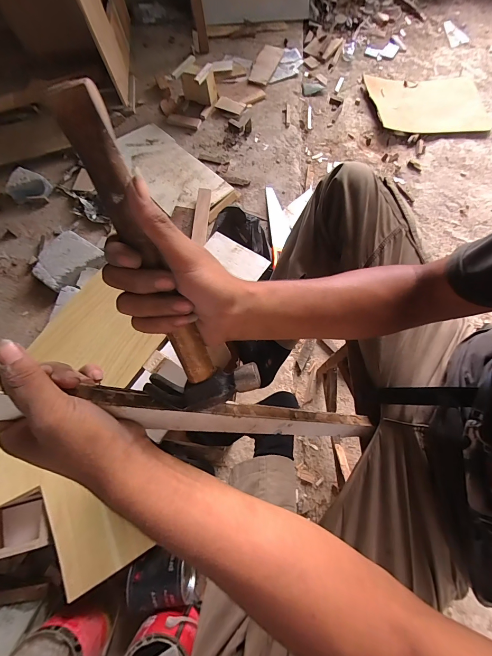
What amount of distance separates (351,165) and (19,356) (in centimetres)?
52.6

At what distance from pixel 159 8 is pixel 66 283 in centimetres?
160.6

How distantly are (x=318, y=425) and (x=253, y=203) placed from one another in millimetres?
995

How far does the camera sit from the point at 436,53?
1425mm

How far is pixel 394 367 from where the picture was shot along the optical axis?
1.429 ft

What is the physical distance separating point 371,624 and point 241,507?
11.7 centimetres

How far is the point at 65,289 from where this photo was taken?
1016 millimetres

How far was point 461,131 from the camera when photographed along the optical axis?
1.279 m

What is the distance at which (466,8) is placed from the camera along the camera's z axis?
1.444 meters

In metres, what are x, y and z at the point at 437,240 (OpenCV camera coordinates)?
(0.761, -0.354, 1.106)

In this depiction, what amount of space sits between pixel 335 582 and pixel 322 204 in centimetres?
51.2

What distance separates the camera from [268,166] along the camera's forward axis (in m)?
1.196

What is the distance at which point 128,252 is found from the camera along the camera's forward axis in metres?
0.208

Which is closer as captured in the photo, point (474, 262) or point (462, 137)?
point (474, 262)

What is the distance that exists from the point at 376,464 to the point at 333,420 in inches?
3.43

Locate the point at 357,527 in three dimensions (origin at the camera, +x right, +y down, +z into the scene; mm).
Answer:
(144, 250, 390)

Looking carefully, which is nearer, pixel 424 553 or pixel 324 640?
pixel 324 640

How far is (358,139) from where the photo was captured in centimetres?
126.0

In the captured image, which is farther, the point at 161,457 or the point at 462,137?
the point at 462,137

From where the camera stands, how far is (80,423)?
215 mm

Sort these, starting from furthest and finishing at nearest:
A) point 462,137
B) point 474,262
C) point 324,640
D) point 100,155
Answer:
point 462,137, point 474,262, point 324,640, point 100,155

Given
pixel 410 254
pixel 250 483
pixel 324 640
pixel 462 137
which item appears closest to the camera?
pixel 324 640

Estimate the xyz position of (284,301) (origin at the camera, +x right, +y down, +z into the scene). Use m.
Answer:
(0.036, -0.025, 0.266)
